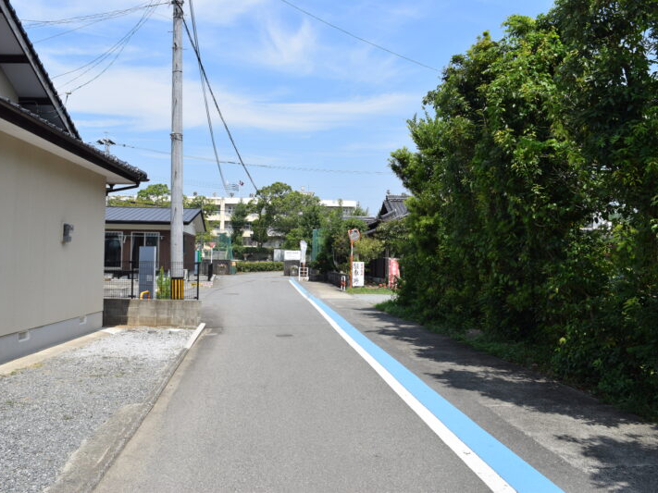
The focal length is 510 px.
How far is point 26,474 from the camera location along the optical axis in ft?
12.3

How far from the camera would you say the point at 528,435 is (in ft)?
16.3

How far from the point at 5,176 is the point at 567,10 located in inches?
319

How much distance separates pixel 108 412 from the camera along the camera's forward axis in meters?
5.36

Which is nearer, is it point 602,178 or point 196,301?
point 602,178

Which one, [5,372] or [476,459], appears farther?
[5,372]

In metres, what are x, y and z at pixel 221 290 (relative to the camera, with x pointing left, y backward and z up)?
(5.54, -25.99, -2.29)

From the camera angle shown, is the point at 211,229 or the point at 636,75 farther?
the point at 211,229

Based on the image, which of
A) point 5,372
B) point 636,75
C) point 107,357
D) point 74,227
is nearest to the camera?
point 636,75

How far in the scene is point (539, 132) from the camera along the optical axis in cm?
817

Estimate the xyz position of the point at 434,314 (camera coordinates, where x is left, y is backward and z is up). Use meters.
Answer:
(-2.78, -13.42, -1.78)

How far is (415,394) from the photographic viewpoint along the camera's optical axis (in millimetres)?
6522

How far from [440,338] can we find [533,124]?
205 inches

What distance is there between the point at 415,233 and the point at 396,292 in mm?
3649

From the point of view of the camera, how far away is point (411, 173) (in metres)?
16.0

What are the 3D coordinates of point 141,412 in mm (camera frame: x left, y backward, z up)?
(2023, -5400, -1793)

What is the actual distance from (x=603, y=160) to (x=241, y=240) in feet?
216

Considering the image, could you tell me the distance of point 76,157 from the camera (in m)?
9.08

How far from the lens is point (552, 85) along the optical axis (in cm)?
794

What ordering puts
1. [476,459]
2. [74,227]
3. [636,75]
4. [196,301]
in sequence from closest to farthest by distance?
[476,459] → [636,75] → [74,227] → [196,301]

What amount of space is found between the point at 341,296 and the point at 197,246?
26.9m

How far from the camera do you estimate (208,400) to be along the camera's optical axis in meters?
6.20

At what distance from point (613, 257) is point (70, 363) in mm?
7791
